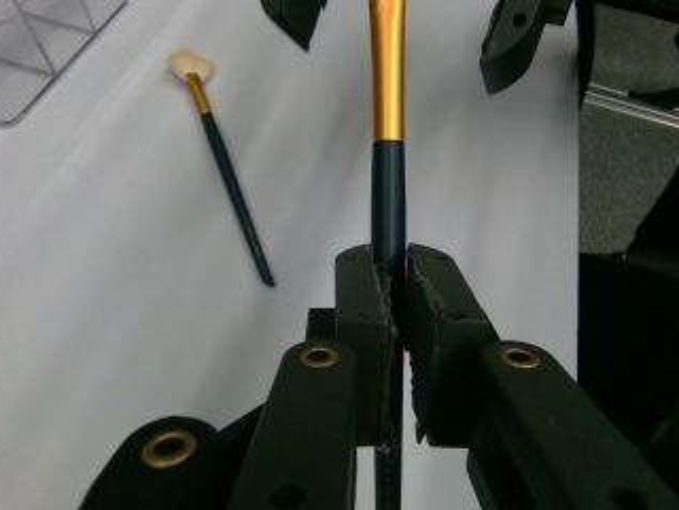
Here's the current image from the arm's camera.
(1) Estimate depth: the makeup brush at (387, 96). Use inches. Round it. Return JSON.
Solution: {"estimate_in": 4}
(2) Please report the distance between the lens and the surface at (444, 168). Use inches. Round it. Return JSON.
Solution: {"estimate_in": 10}
(3) Tell which is farther away: the surface at (158, 302) or the surface at (607, 66). Return JSON.
Solution: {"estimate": "surface at (607, 66)"}
(4) Would you say the surface at (648, 62) lies more than 30 inches from where the camera is? Return JSON.
Solution: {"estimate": true}
(5) the camera and the surface at (578, 179) less than 5.1 inches apart? Return JSON.
Solution: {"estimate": false}
(6) depth of the surface at (535, 300)
Use inches. Round it. Return JSON.
Solution: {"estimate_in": 9}
